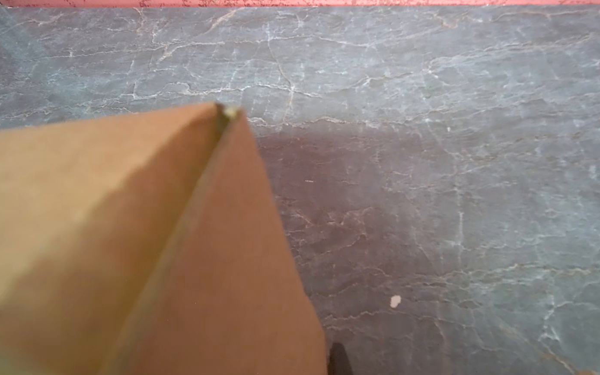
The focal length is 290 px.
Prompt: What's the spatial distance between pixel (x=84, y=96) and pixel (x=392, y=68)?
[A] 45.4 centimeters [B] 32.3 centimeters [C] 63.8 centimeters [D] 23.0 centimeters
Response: B

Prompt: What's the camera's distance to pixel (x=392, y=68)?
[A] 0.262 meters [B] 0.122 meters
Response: A

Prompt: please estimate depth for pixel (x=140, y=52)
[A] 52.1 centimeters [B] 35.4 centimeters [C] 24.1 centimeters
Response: B

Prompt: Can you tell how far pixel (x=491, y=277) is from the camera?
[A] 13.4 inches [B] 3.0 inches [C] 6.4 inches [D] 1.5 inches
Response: C

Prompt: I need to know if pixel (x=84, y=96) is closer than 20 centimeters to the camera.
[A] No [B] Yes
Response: A

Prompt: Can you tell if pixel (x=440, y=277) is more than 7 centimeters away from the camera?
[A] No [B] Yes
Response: B

